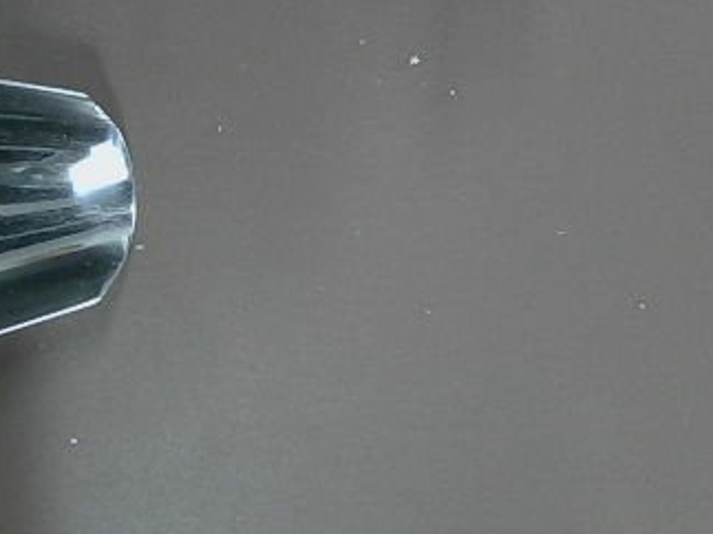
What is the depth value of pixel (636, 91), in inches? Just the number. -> 14.4
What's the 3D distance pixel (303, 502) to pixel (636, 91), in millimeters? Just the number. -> 188
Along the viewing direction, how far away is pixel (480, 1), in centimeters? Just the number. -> 35.2
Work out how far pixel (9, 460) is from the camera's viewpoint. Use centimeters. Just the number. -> 35.2
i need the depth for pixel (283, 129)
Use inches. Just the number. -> 13.7
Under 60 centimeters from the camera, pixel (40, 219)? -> Yes.
